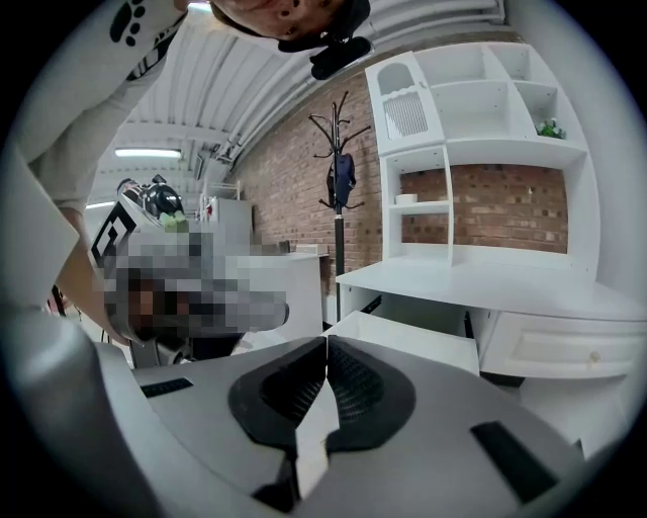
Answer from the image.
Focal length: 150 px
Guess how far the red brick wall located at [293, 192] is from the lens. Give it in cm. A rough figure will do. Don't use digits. one hundred forty-nine centimetres
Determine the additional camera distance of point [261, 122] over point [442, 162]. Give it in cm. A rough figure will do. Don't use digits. eighty-nine centimetres
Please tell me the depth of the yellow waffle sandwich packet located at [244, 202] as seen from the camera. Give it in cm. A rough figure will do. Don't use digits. yellow waffle sandwich packet not found
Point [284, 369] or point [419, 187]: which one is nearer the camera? point [284, 369]
